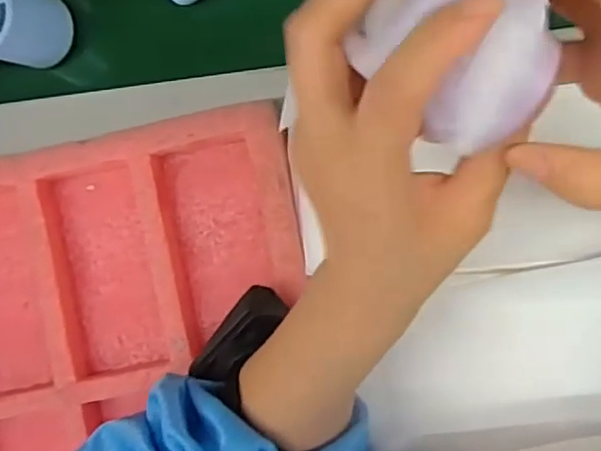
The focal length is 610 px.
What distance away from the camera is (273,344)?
13.15 inches

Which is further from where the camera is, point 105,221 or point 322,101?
point 105,221

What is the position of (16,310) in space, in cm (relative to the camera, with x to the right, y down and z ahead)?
(-19.5, 6.0, 48.2)

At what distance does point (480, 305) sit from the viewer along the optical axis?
0.386 metres

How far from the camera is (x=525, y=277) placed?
372 mm

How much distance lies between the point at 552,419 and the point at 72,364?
32.8cm

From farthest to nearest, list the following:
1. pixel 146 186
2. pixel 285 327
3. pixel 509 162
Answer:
1. pixel 146 186
2. pixel 285 327
3. pixel 509 162

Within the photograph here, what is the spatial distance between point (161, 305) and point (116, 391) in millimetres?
70

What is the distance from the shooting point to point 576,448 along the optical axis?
1.195 feet

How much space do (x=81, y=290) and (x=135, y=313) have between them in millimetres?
41

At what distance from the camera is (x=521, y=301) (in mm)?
378

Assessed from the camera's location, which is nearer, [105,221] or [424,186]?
[424,186]

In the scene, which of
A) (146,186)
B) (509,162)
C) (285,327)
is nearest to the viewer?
(509,162)

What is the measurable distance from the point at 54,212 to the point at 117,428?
166 millimetres

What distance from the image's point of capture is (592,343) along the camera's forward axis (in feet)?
1.201

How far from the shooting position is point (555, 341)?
1.234 ft

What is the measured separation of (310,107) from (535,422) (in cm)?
28.9

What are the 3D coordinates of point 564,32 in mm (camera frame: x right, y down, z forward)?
(110, -81, 236)

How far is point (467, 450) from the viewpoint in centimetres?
39.7

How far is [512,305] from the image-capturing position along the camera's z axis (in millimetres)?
381

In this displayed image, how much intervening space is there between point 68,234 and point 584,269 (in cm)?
35.5

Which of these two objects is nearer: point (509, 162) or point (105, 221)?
point (509, 162)

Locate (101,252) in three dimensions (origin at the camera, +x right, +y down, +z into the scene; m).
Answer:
(-0.134, 0.019, 0.465)
